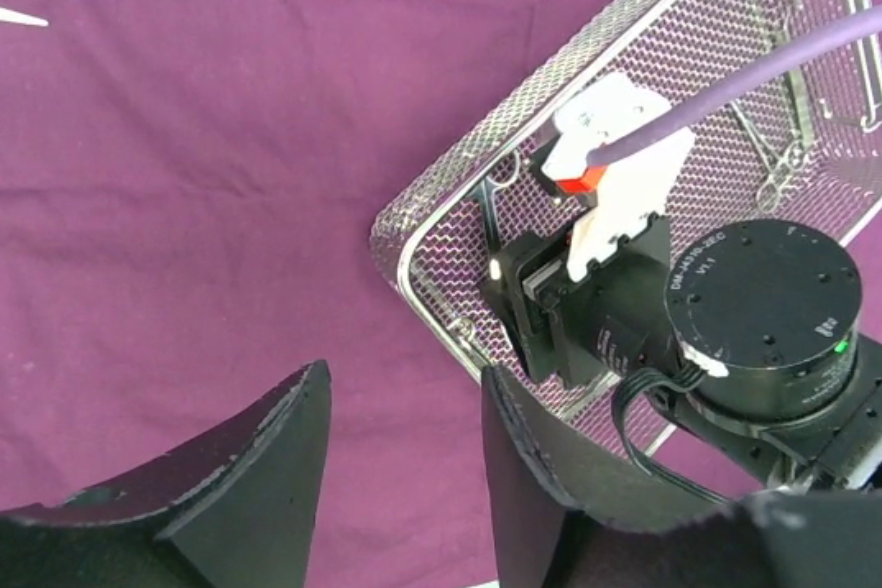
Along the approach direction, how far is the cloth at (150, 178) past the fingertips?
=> 6.4 in ahead.
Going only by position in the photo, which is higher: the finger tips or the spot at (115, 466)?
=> The finger tips are higher in the photo.
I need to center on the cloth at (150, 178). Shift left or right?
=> Should be left.
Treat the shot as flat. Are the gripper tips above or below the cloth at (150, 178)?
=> In the shot, the gripper tips are below the cloth at (150, 178).
